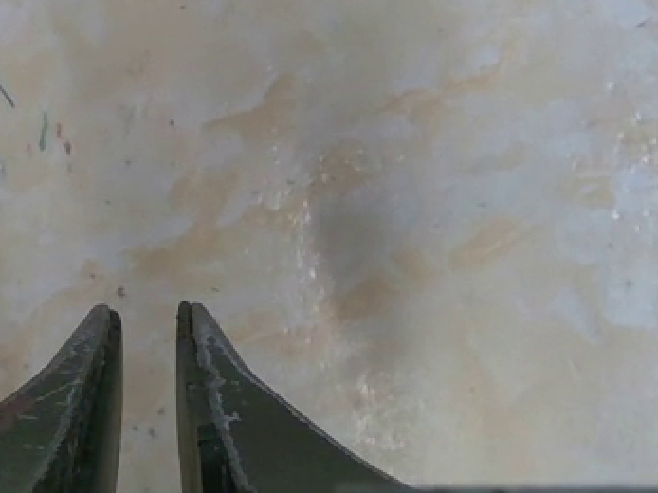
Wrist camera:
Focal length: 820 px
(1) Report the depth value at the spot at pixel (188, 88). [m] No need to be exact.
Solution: 0.23
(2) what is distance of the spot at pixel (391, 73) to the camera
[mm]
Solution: 214
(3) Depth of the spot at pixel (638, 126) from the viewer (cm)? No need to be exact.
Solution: 20
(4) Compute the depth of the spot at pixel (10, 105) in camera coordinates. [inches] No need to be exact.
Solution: 9
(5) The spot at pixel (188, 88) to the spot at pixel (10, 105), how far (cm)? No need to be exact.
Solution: 6
